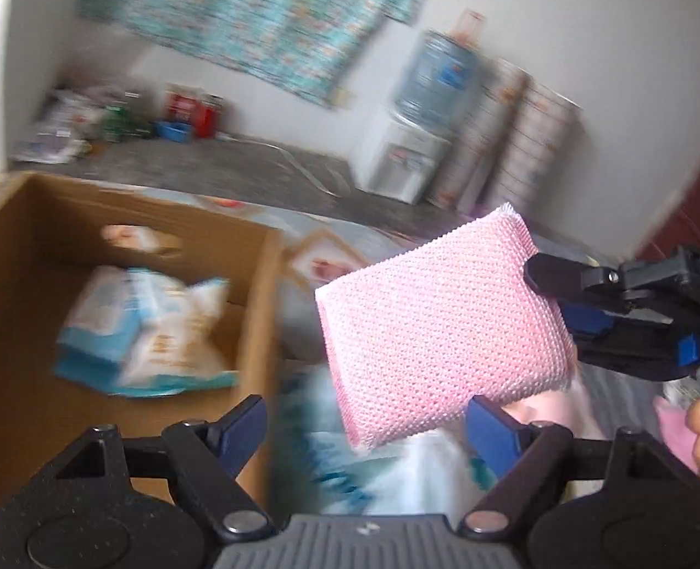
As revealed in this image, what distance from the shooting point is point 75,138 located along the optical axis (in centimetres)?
126.9

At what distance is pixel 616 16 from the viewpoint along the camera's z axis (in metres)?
1.43

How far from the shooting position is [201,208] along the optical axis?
1.255 feet

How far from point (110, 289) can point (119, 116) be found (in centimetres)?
142.4

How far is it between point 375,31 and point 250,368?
1687 millimetres

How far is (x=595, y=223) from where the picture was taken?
2.38 metres

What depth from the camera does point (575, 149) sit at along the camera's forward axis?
77.85 inches

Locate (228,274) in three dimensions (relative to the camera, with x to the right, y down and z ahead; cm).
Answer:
(-12.6, -1.2, 41.5)

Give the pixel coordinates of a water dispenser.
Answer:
(407,163)

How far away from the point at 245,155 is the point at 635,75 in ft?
6.87

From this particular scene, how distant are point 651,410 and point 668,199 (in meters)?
2.64

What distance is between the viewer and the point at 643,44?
1.52m

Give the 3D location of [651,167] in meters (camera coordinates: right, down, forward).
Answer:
(1.956, -0.800, 2.093)

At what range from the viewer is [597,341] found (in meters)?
0.19

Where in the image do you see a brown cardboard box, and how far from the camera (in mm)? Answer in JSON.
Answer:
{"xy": [258, 305], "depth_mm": 320}

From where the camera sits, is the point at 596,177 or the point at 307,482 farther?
the point at 596,177

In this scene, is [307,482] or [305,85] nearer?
[307,482]

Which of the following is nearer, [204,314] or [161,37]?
[204,314]

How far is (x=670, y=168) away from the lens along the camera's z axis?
210.4 centimetres
